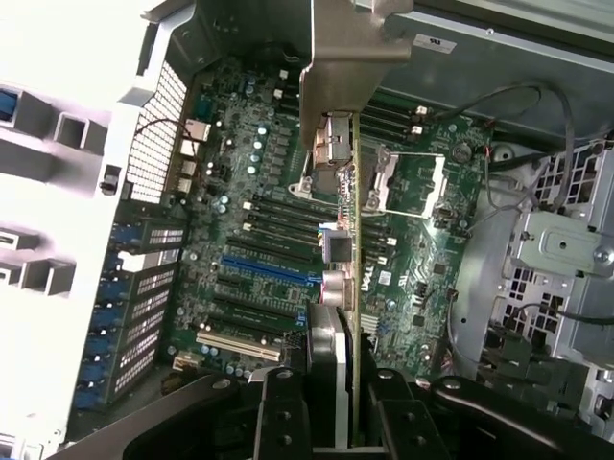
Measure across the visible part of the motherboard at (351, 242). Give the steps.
True size ≈ 29.0 cm
Opposite edges: (186, 210), (459, 263)
Size in the image = √((459 - 186)² + (263 - 210)²) = 278 px
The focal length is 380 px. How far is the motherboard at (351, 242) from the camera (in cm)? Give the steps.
Depth = focal length · true size / size in the image = 380 · 29.0 / 278 = 39.6 cm
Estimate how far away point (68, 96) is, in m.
0.404
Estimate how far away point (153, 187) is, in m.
0.329
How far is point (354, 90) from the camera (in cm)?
10.7
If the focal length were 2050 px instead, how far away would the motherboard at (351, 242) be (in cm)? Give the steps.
Depth = focal length · true size / size in the image = 2050 · 29.0 / 278 = 213.8 cm
